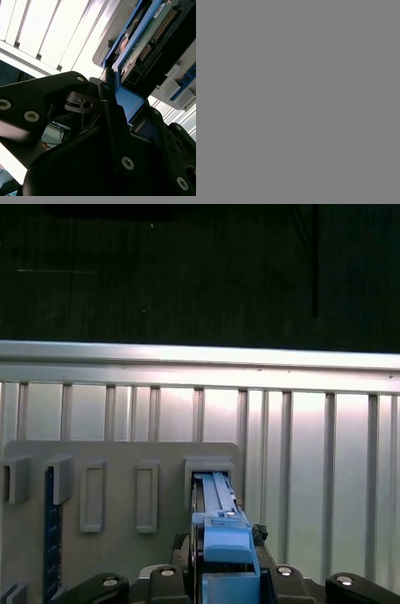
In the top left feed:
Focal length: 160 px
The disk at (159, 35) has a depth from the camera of 10 cm.
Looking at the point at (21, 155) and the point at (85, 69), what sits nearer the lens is the point at (21, 155).
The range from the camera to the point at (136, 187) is 6 cm.
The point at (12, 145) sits 7 cm from the camera.
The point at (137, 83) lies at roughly 12 cm from the camera.
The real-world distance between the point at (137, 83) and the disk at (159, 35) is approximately 4 cm.
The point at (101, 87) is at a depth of 12 cm.
